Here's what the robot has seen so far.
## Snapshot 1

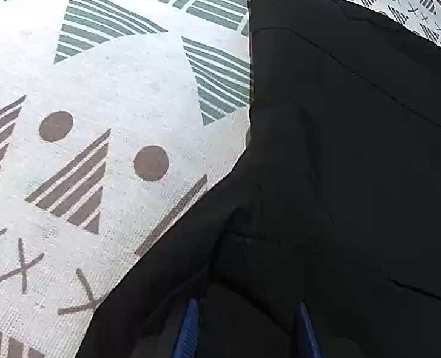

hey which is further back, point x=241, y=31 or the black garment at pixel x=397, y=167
point x=241, y=31
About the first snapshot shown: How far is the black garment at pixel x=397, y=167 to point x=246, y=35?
132 millimetres
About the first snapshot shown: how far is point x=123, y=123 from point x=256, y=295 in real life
93 millimetres
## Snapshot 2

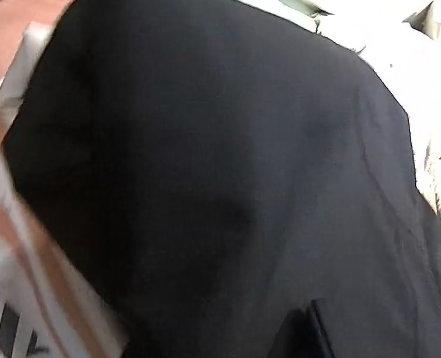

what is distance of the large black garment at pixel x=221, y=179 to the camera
96 millimetres
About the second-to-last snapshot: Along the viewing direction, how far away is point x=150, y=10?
224 millimetres
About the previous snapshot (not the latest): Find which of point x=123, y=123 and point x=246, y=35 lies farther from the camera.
point x=246, y=35
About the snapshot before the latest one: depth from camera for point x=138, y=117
166 millimetres
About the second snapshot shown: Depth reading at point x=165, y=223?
93 millimetres
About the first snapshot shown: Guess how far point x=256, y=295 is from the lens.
124 millimetres
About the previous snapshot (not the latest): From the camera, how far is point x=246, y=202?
131 millimetres
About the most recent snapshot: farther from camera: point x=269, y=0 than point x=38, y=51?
yep
